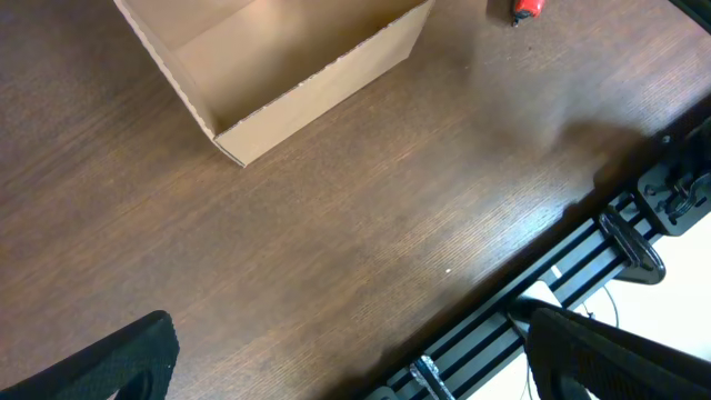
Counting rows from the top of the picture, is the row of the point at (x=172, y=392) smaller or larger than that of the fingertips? Larger.
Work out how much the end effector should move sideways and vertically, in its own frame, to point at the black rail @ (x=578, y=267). Right: 21.5 cm / down: 13.8 cm.
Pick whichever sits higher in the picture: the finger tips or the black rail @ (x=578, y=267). The black rail @ (x=578, y=267).
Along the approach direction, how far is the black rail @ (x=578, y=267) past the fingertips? Approx. 21.3 cm.
